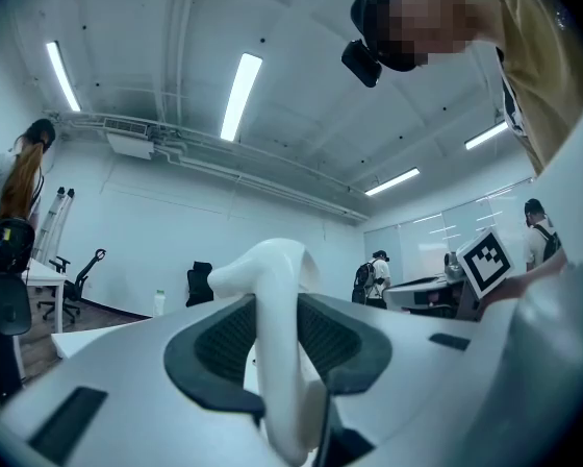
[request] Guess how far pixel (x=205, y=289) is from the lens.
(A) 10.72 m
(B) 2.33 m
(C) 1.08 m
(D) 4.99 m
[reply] B
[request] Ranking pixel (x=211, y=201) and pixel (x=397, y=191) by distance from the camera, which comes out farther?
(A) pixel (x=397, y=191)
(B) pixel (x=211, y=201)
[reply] A
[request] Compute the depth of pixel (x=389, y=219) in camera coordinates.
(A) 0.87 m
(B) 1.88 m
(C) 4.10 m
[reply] C
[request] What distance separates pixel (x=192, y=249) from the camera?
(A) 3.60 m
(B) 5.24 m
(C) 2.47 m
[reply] C
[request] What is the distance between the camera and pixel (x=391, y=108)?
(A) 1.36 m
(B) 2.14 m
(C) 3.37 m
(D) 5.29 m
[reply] B
